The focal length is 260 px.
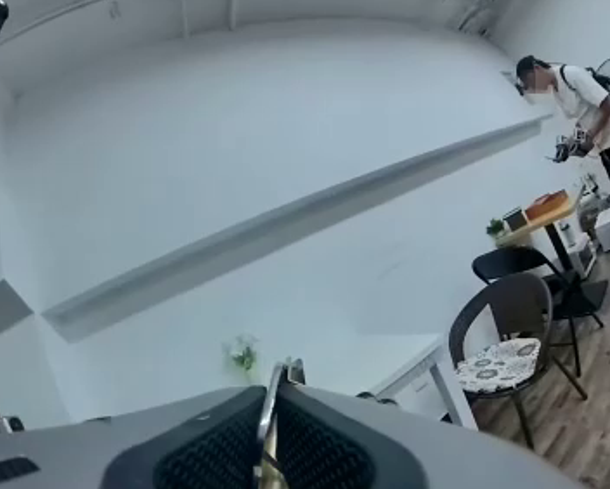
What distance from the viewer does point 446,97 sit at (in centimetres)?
205.8

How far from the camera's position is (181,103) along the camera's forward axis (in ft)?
4.579

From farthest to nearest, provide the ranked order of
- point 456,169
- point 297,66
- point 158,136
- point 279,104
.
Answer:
point 456,169 > point 297,66 > point 279,104 > point 158,136

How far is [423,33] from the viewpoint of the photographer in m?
2.550

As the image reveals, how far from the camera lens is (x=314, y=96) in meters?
1.643

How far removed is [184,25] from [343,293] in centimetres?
218.7

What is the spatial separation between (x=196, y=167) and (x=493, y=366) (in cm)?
171.2

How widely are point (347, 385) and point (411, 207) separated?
4.262 feet

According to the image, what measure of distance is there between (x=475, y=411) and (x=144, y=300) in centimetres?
191.8

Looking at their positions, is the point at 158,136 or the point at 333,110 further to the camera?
the point at 333,110

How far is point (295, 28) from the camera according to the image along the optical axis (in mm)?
1961

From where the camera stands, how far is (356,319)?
1.340 metres

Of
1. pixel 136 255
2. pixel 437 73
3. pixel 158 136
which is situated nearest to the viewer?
pixel 136 255

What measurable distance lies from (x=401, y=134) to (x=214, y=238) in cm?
140.2

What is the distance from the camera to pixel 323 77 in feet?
5.738

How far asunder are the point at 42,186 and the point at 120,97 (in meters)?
0.741

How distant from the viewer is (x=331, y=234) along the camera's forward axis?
147.9 cm

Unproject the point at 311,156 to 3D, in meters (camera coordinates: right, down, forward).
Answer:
(0.038, -0.491, 1.436)

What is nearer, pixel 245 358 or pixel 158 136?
pixel 245 358

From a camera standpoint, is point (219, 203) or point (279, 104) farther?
point (279, 104)

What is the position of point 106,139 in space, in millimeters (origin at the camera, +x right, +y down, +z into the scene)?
(-1115, -619, 1200)

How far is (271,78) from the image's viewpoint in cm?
162.9

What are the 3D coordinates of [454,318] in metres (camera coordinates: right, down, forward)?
(0.934, 0.444, 1.491)
